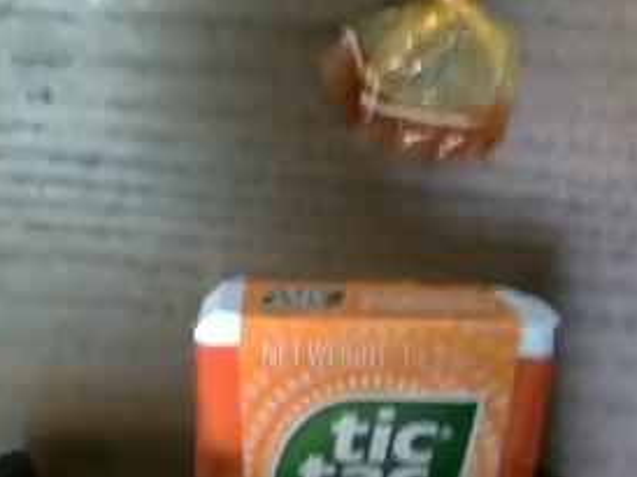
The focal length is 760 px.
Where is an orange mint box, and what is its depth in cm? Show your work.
Pixel: (373, 385)
Opposite edges: (196, 461), (535, 461)
Size in the image = 535 - 196 = 339 px
Actual size ≈ 3.5 cm
Depth = focal length * actual size / size in the image = 760 * 3.5 / 339 = 7.8 cm
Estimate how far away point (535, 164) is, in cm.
8.4
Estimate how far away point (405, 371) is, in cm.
7.5
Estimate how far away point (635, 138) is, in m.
0.084
